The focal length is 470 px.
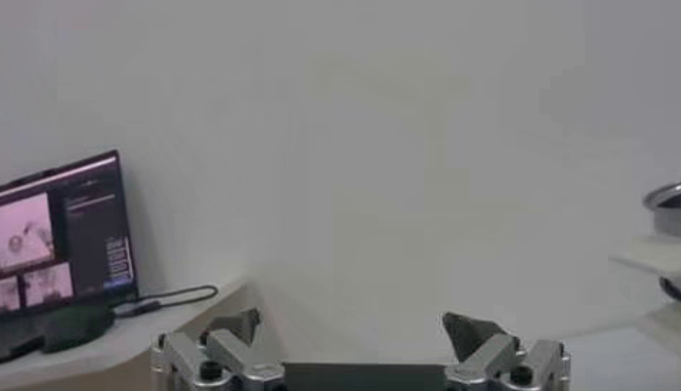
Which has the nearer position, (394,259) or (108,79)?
(394,259)

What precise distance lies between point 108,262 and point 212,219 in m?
0.187

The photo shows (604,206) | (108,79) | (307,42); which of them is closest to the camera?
(604,206)

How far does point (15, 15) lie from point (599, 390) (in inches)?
44.70

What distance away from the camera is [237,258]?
0.807m

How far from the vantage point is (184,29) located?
0.827 metres

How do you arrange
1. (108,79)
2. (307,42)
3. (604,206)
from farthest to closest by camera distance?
1. (108,79)
2. (307,42)
3. (604,206)

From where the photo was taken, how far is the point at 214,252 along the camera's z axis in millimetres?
815

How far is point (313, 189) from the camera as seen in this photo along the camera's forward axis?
0.779 metres

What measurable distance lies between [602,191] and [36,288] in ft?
3.083

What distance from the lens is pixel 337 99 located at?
30.38 inches

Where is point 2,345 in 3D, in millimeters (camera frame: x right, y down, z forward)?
(-415, 184, 562)

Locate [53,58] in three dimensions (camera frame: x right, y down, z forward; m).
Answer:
(-0.540, -0.258, 0.881)

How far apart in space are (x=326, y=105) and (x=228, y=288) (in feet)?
1.088

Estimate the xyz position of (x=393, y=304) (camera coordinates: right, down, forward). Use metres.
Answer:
(0.084, 0.174, 0.753)

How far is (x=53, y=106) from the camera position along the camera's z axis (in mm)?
882

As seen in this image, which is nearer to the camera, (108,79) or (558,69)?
(558,69)

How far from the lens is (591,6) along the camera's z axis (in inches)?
27.35

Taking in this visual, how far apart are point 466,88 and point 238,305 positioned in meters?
0.516

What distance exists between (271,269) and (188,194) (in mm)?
200

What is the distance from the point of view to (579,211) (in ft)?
2.290

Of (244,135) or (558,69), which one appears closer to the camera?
(558,69)

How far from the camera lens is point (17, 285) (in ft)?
2.703
